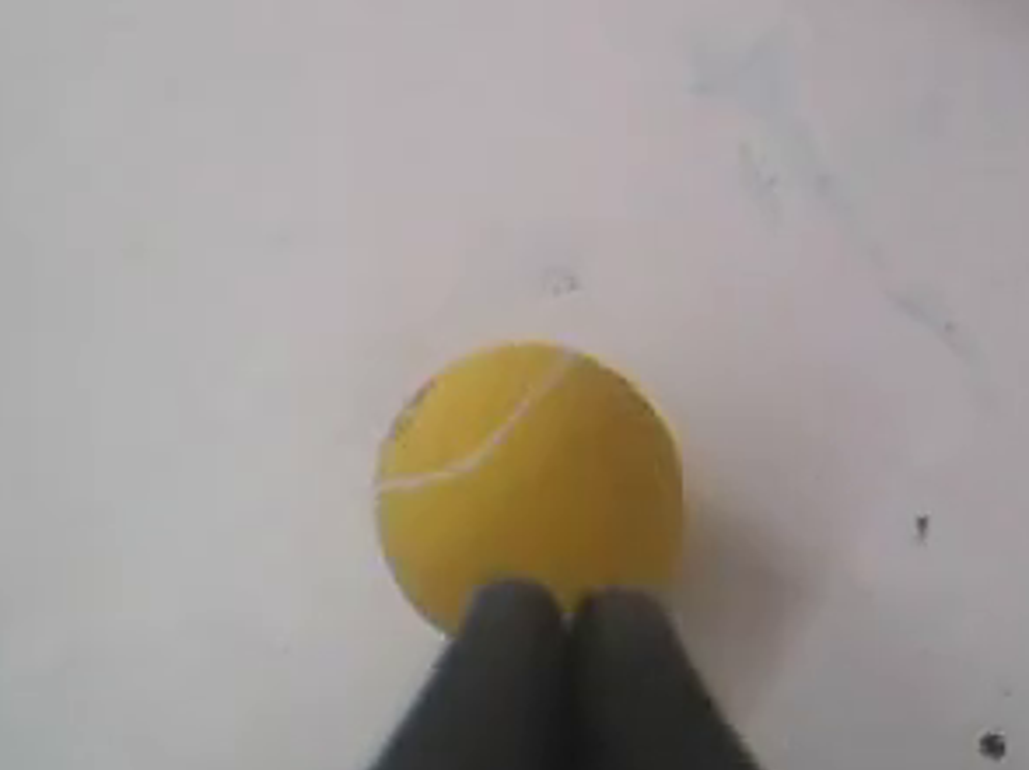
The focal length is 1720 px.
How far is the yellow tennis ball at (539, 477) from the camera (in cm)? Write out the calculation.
Actual span ~ 5.5 cm
Opposite edges: (378, 505), (675, 454)
Apparent span = sqrt((675 - 378)**2 + (505 - 454)**2) = 301 px
Distance from the camera = focal length * actual span / apparent span = 1720 * 5.5 / 301 = 31.4 cm
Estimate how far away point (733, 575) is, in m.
0.344
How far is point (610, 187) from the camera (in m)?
0.389
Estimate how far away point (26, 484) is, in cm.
39.3
